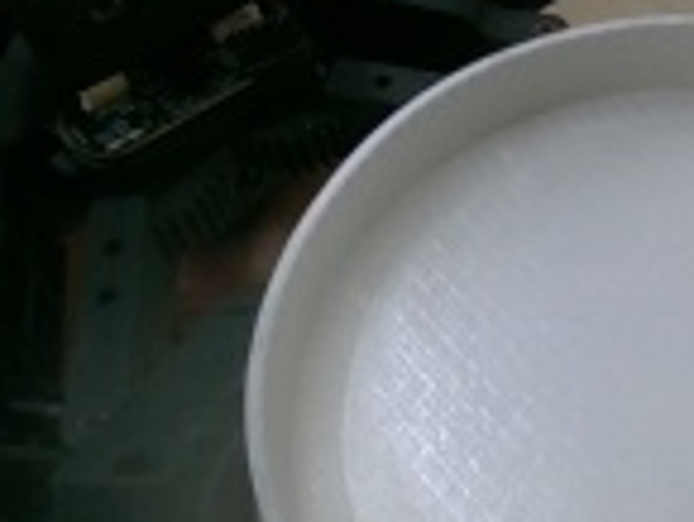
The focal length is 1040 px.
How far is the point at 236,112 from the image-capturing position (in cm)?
20.2

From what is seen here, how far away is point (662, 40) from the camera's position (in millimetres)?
85

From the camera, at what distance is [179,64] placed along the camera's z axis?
7.92 inches

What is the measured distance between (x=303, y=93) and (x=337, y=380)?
0.134 m

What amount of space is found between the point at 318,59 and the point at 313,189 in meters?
0.026

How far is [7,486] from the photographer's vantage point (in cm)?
17.6

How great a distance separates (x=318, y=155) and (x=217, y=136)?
0.064 feet

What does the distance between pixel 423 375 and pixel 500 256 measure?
0.45 inches

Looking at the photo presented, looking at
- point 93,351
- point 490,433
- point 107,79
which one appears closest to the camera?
point 490,433

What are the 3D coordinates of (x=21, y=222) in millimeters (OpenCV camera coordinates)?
(-53, -6, 192)

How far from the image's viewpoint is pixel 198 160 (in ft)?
0.669

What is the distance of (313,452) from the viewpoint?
0.248 ft

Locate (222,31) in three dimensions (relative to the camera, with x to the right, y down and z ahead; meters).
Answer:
(-0.022, -0.042, 0.203)

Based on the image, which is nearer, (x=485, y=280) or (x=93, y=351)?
(x=485, y=280)

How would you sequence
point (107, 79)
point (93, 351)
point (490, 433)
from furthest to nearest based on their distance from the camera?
point (107, 79) > point (93, 351) > point (490, 433)

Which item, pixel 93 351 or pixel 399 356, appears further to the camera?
pixel 93 351

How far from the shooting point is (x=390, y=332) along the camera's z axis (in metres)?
0.080

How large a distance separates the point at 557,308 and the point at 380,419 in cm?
1.5

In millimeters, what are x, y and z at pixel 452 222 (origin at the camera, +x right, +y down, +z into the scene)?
(9, -3, 84)

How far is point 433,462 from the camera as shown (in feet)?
0.241

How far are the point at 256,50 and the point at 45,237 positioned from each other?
0.161 feet

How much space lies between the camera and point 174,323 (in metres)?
0.188

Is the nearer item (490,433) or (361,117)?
(490,433)
